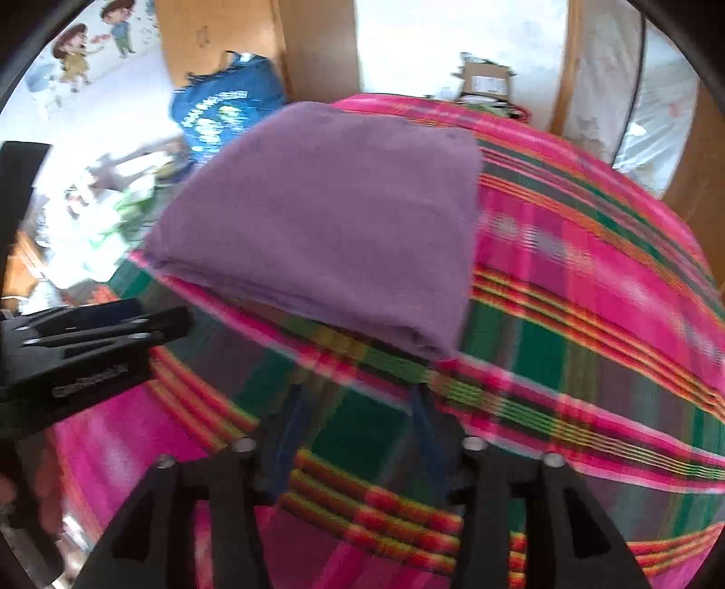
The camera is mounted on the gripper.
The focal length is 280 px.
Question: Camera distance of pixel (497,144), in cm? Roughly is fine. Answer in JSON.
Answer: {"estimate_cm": 29}

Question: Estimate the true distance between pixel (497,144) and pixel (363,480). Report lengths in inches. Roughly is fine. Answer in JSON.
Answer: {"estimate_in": 16}

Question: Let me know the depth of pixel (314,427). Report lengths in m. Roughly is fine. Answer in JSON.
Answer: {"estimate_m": 0.13}

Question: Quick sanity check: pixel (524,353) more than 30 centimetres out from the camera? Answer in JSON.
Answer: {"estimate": false}

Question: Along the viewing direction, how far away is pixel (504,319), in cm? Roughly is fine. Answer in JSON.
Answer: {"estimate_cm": 15}

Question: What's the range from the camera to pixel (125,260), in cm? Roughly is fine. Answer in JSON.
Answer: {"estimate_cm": 22}

